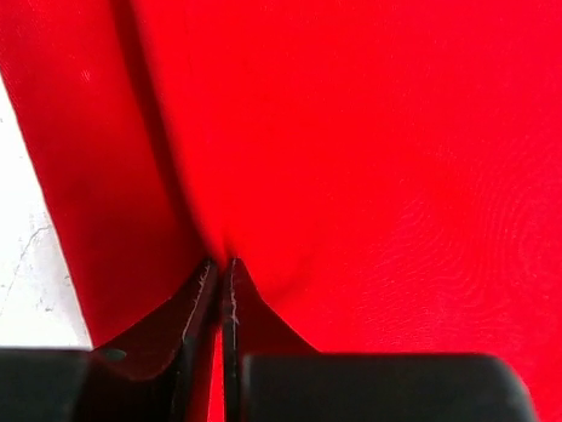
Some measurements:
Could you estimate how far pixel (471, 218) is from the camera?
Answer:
15.7 cm or so.
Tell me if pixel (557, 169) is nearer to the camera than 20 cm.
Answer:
yep
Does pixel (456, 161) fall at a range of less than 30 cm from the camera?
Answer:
yep
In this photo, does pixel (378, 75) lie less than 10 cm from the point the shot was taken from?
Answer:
nope
